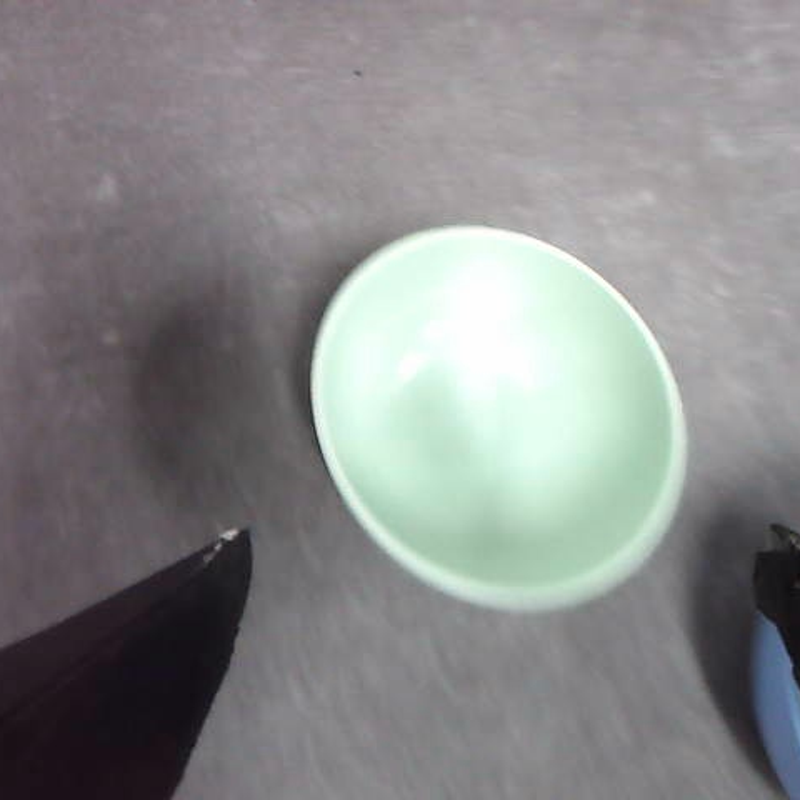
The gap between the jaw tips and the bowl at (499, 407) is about 193 millimetres.
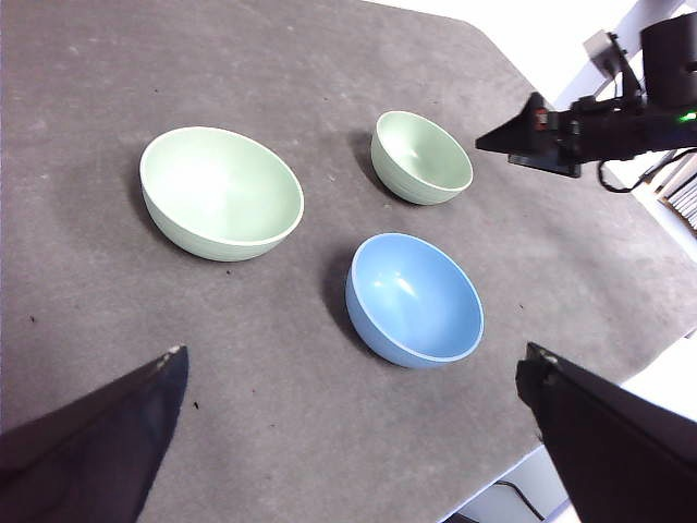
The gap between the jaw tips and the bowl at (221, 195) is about 374 millimetres.
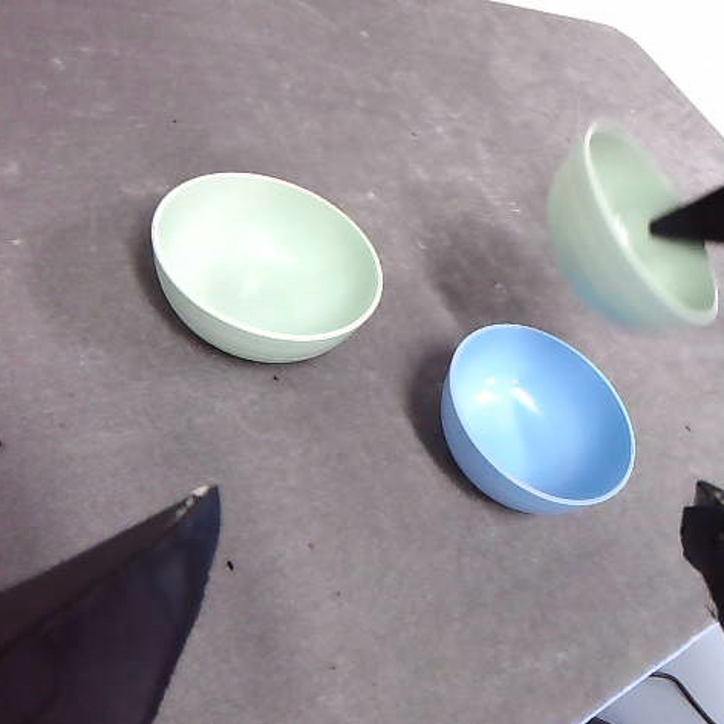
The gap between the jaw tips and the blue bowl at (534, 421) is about 374 millimetres.
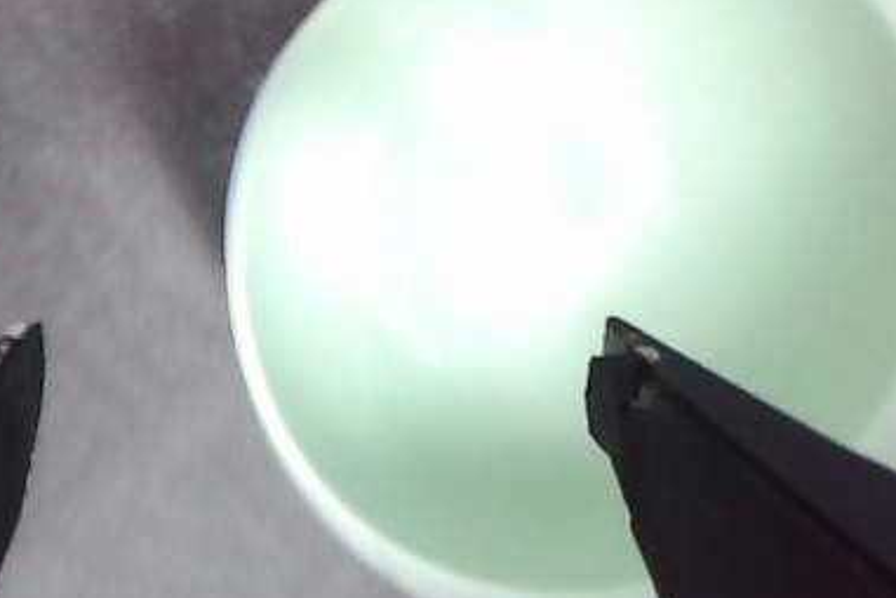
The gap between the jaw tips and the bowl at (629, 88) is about 157 millimetres.
